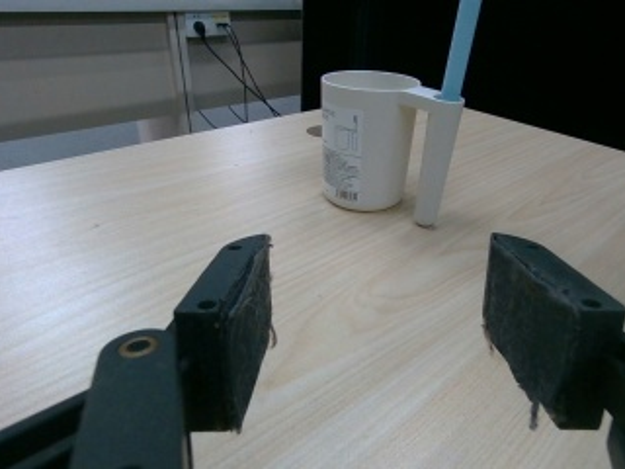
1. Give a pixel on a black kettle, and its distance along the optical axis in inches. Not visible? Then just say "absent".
absent
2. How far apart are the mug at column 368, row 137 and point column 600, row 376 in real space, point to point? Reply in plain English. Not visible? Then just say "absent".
Looks like 10.1 inches.
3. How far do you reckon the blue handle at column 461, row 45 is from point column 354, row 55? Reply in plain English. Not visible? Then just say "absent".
Looks like 45.0 inches.
